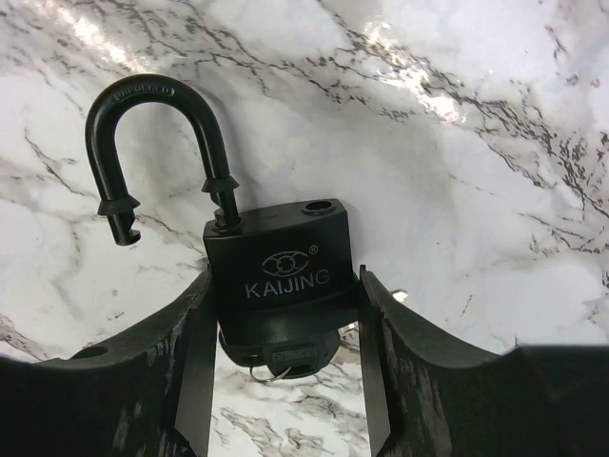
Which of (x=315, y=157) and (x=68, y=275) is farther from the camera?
(x=68, y=275)

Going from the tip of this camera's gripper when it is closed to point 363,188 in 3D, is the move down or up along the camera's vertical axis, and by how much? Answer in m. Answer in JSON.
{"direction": "up", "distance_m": 0.036}

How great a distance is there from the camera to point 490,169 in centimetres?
14.3

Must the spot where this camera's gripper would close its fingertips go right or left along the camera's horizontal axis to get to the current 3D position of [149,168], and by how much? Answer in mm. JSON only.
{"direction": "left", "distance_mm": 55}

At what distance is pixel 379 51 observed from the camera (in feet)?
0.408

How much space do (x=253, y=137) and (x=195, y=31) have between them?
3.9cm

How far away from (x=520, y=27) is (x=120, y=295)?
0.636 ft

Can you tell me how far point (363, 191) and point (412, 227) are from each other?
0.027 metres

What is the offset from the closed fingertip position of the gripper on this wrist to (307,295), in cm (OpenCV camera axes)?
(0.6, 0.0, -3.5)

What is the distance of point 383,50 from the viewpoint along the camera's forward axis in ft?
0.407

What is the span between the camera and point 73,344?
0.193 m

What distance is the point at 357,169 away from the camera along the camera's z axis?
144mm

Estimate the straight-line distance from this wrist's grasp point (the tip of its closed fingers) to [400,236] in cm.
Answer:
4.9

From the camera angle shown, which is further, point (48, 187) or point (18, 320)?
point (18, 320)

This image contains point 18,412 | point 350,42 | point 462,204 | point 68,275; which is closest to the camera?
point 18,412

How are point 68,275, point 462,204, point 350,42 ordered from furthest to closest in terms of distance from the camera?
point 68,275, point 462,204, point 350,42

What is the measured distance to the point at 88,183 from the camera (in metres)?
0.150

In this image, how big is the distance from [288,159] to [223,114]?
0.029 meters

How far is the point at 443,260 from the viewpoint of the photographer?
163mm

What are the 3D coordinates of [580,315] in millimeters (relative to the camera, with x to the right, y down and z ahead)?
(130, 40, 176)

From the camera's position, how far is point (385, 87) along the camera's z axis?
0.425 ft

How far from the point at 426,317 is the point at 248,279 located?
93 millimetres

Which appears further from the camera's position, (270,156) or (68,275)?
(68,275)

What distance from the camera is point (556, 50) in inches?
4.83

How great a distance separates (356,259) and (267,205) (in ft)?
0.149

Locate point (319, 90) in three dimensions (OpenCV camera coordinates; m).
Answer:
(0.004, -0.049, 0.131)

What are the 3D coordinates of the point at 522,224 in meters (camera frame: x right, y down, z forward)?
(0.089, -0.003, 0.153)
